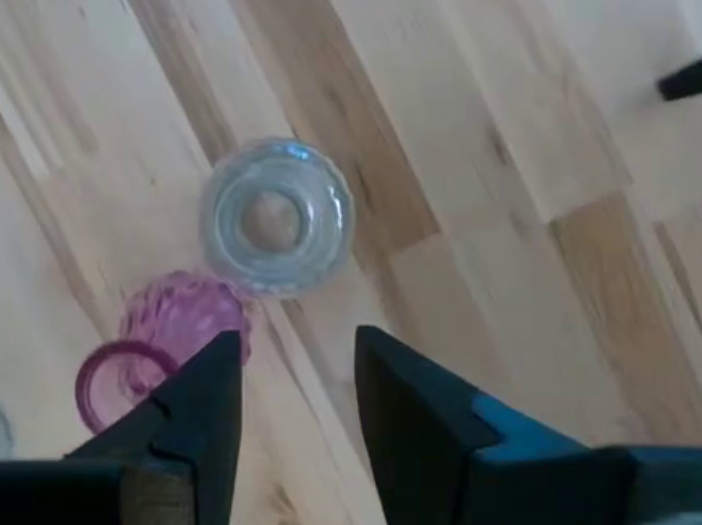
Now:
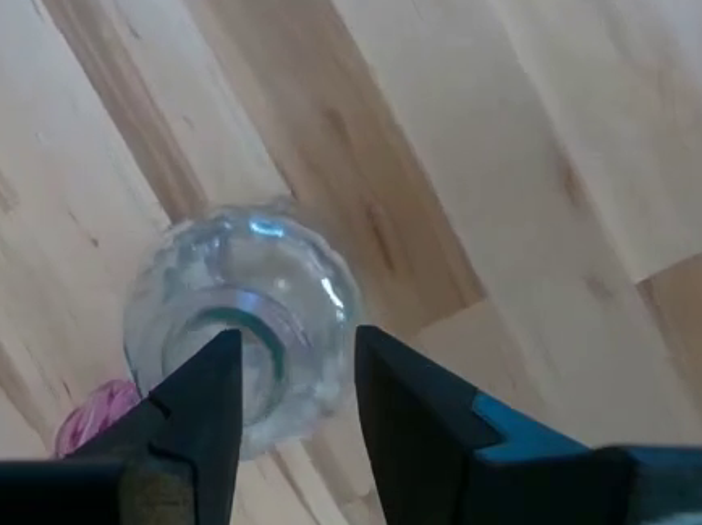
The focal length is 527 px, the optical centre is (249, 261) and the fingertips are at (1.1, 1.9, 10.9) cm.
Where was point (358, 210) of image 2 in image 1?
[349, 165]
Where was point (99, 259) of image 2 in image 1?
[155, 194]
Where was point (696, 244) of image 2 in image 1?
[587, 196]
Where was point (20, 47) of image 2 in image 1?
[108, 33]
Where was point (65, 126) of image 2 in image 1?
[137, 92]
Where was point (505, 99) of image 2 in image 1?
[456, 91]
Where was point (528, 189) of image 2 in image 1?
[470, 153]
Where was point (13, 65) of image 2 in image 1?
[102, 46]
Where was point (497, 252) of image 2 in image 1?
[448, 199]
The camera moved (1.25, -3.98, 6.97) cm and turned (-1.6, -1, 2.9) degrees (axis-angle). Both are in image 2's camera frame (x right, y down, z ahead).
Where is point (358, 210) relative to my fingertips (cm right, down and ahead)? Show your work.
Same point in image 1: (349, 165)
Lens distortion: small
Without the rotation = (349, 165) rotated by (1.6, 1, -2.9) degrees = (354, 144)
Shift in y = 144 - 210 = -66 px
Pixels from centre = 144 - 261 = -117 px
Depth = (focal length × move down - pixels from centre × move ahead) / shift = (527 × (-3.98) - (-117) × 6.97) / (-66) = (-2097.46 - (-815.49)) / (-66) = -1281.97 / (-66) = 19.4 cm
Right of the camera = (x - centre x) × depth / focal length = (358 - 249) × 19.4 / 527 = 4.0 cm
Down from the camera = (y - centre y) × depth / focal length = (210 - 261) × 19.4 / 527 = -1.9 cm
Offset = (right, down, depth) - fingertips = (4.0, -1.9, 19.4) - (1.1, 1.9, 10.9) = (2.9, -3.8, 8.5) cm
Would the fingertips close on that exact spot? no
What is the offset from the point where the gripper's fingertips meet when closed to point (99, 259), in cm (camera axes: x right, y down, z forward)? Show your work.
Same point in image 1: (155, 194)
Lens distortion: small
Without the rotation = (155, 194) rotated by (1.6, 1, -2.9) degrees = (160, 184)
Shift in y = 184 - 259 = -75 px
Pixels from centre = 184 - 261 = -77 px
Depth = (focal length × move down - pixels from centre × move ahead) / shift = (527 × (-3.98) - (-77) × 6.97) / (-75) = (-2097.46 - (-536.69)) / (-75) = -1560.77 / (-75) = 20.8 cm
Right of the camera = (x - centre x) × depth / focal length = (99 - 249) × 20.8 / 527 = -5.9 cm
Down from the camera = (y - centre y) × depth / focal length = (259 - 261) × 20.8 / 527 = -0.1 cm
Offset = (right, down, depth) - fingertips = (-5.9, -0.1, 20.8) - (1.1, 1.9, 10.9) = (-7.0, -2.0, 9.9) cm
Would the fingertips close on that exact spot? no
